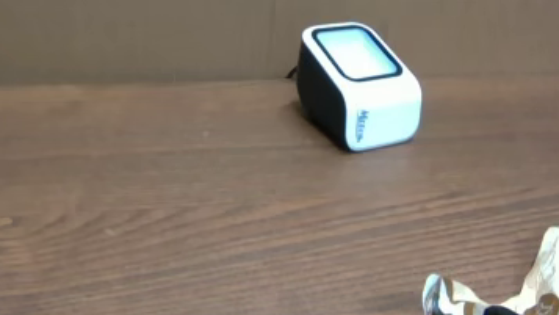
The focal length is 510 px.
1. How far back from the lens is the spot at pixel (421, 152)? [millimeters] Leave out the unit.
509
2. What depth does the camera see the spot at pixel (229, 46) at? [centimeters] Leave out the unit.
61.2
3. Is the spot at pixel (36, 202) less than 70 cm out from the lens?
yes
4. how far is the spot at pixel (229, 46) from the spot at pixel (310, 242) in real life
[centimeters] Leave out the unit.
31.6
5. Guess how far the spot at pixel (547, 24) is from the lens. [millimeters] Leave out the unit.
690
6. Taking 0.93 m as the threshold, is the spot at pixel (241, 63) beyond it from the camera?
no
